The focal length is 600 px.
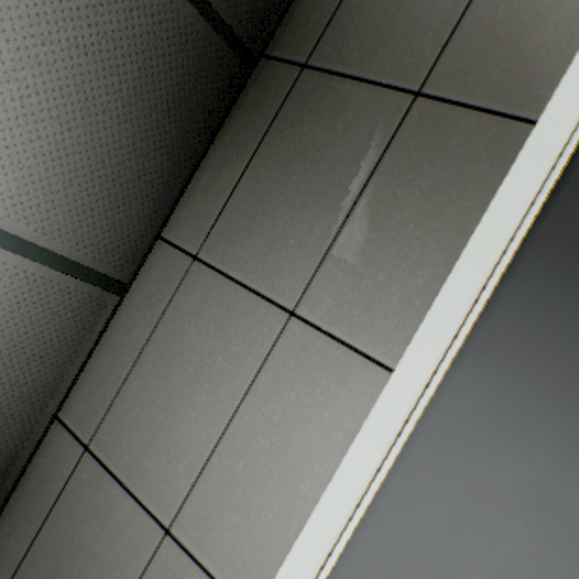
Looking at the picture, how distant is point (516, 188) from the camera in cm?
169

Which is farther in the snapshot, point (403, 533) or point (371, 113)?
point (371, 113)

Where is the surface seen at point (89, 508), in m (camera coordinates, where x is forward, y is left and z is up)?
(2.09, 0.72, -0.78)

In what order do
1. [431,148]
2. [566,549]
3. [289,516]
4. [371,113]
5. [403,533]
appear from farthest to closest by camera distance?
[371,113]
[431,148]
[289,516]
[403,533]
[566,549]

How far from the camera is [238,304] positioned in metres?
2.05

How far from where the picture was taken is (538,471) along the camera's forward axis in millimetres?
1465

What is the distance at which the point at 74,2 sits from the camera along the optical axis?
1709mm

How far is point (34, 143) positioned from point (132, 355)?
83 cm

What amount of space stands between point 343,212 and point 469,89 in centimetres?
53

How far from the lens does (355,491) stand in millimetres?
1644

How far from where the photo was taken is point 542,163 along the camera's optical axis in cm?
168

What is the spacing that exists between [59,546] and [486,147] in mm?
1970

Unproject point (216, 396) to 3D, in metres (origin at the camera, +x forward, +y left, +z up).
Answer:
(1.98, 0.25, -0.36)

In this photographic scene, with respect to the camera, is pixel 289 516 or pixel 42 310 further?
pixel 42 310

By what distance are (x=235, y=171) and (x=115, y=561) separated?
1433mm

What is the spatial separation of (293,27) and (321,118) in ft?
1.52

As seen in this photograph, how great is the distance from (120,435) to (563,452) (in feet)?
4.70

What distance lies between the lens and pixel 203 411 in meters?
1.99

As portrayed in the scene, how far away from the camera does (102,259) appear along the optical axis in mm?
2147

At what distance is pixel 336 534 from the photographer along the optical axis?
1.63 metres

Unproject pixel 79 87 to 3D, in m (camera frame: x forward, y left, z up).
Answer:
(1.82, 0.65, 0.62)

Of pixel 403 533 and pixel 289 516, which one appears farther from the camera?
pixel 289 516

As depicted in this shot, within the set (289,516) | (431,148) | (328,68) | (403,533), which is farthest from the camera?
(328,68)
